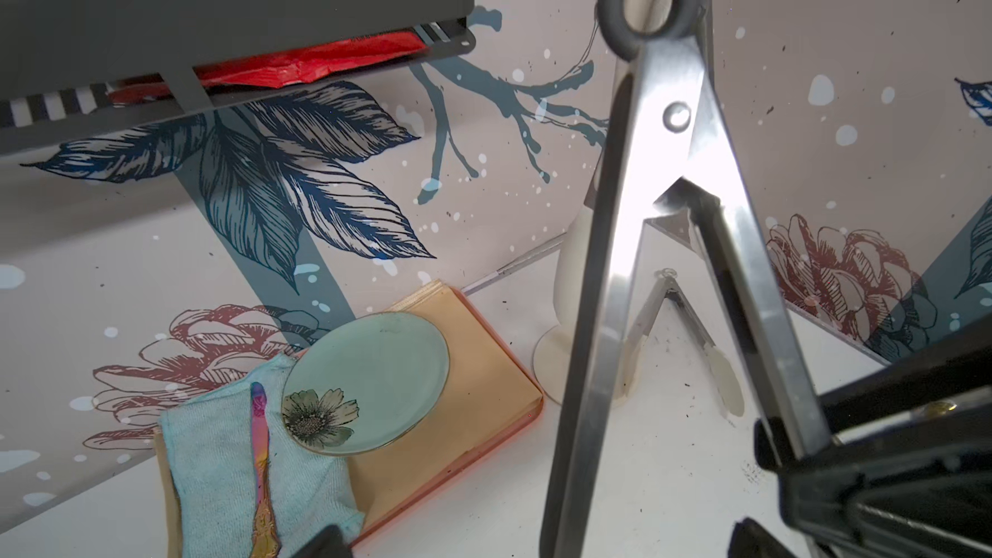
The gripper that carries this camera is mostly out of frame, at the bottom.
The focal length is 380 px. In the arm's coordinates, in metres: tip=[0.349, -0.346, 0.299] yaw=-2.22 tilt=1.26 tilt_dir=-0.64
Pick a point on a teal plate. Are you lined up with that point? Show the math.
Teal plate: pixel (366, 382)
Where the gripper would land if it went straight down: (534, 549)
Gap right in the image ≈ -0.214 m
Gap up in the image ≈ 0.258 m
Image right, in the arm's axes = (cos(yaw), sin(yaw)) = (cos(-2.22), sin(-2.22)) = (-0.605, -0.797)
Image up, in the arm's axes = (-sin(yaw), cos(yaw)) = (0.797, -0.605)
Move = gap right × image right + gap up × image up = -0.214 × (-0.605, -0.797) + 0.258 × (0.797, -0.605) = (0.335, 0.014) m
Target = tip + move = (0.349, -0.346) + (0.335, 0.014) = (0.684, -0.332) m
Length of the move = √(0.335² + 0.014²) = 0.335 m
Lined up (within 0.02 m)? 0.335 ≥ 0.02, so no
